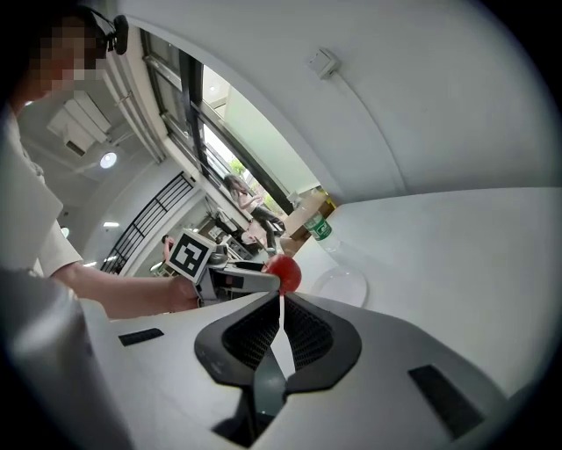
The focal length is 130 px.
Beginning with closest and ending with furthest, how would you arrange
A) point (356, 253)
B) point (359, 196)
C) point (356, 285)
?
point (356, 285) → point (356, 253) → point (359, 196)

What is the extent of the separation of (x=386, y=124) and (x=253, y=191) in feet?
7.051

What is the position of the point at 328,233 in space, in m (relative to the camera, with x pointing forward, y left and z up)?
(0.385, -0.141, -0.020)

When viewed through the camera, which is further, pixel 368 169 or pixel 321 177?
pixel 321 177

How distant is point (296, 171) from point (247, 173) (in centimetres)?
101.8

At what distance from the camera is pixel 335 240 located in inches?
15.72

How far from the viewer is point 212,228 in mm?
3907

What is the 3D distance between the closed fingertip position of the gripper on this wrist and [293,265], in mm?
121

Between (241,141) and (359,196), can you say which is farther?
(241,141)

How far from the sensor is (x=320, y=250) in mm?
461

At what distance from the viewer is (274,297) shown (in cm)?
9.3

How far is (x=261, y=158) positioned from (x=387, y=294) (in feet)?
5.313

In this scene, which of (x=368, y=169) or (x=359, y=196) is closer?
(x=368, y=169)

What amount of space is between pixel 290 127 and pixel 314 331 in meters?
0.692

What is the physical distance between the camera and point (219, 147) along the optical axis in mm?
1845

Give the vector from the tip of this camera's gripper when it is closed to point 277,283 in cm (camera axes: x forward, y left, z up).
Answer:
(9.5, 0.0, -3.8)

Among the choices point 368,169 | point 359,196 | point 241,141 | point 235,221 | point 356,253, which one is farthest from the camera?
point 235,221

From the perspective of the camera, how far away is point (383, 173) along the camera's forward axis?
0.406 meters

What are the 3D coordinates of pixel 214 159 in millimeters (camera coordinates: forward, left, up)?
(2149, 1248, 1246)

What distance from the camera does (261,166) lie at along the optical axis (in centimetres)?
151.1

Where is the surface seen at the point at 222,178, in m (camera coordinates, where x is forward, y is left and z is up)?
(2.741, 1.338, 1.077)

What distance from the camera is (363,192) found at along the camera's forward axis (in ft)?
1.738

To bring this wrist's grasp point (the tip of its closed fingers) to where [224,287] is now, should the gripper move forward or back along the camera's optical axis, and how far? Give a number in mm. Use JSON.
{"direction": "forward", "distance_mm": 87}

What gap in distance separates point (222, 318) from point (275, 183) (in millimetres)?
1633

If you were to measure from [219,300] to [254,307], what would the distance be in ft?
0.543

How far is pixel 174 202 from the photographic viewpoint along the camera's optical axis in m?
3.841

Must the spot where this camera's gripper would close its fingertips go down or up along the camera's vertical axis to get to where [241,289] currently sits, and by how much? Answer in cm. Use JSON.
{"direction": "down", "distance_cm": 4.6}
